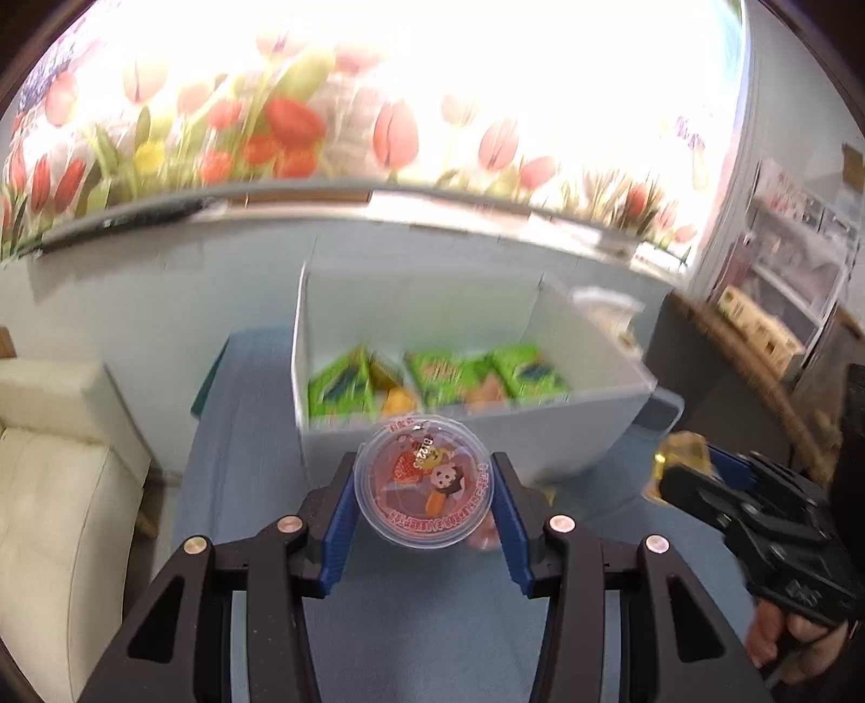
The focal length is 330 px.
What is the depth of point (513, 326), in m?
0.43
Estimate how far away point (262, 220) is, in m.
0.39
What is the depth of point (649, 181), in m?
0.47
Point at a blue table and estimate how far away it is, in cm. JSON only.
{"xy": [421, 637], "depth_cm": 17.8}
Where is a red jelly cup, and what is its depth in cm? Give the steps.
Location: (424, 484)
Endpoints: (355, 491), (492, 474)
Apparent size = √((492 − 355)² + (491 − 474)²) = 138 px
Actual size ≈ 4.8 cm
Distance from the camera = focal length × actual size / apparent size = 330 × 4.8 / 138 = 11.5 cm
